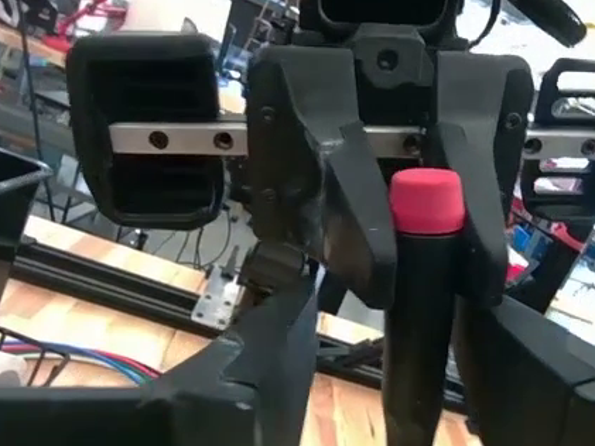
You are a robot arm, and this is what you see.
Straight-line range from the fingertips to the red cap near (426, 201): 3 centimetres.
